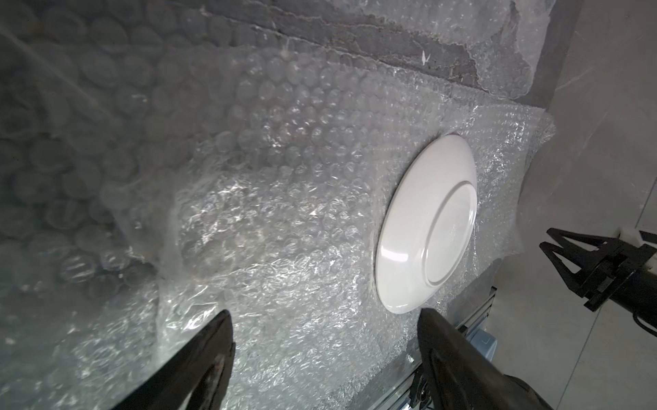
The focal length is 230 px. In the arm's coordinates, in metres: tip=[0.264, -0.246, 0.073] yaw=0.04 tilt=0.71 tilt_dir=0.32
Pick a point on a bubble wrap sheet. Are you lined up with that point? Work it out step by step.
Bubble wrap sheet: pixel (210, 148)
Where the gripper would land if it went straight down: (267, 269)
Gap right in the picture ≈ -0.022 m
Gap up in the picture ≈ 0.068 m
Picture right, in the arm's axes = (cos(yaw), sin(yaw)) = (cos(0.04), sin(0.04)) = (0.999, 0.040)
Picture up, in the arm's axes = (-sin(yaw), cos(yaw)) = (-0.040, 0.999)
Move = gap right · picture right + gap up · picture up = -0.022 · (0.999, 0.040) + 0.068 · (-0.040, 0.999) = (-0.025, 0.067) m
Goal = tip + move = (0.264, -0.246) + (-0.025, 0.067) = (0.239, -0.179) m
Distance to move = √((-0.025)² + 0.067²) = 0.072 m
Lined up (within 0.02 m)? 0.072 ≥ 0.02, so no
